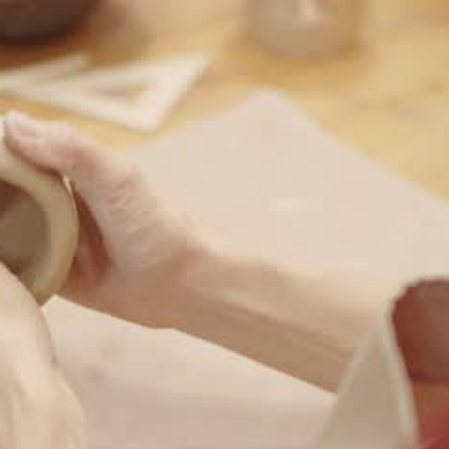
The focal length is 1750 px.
Q1. How far away does the triangular wooden tool located at (114, 87) sit from the point where this was shot? (Unit: m) Format: JSON
A1. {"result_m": 1.29}

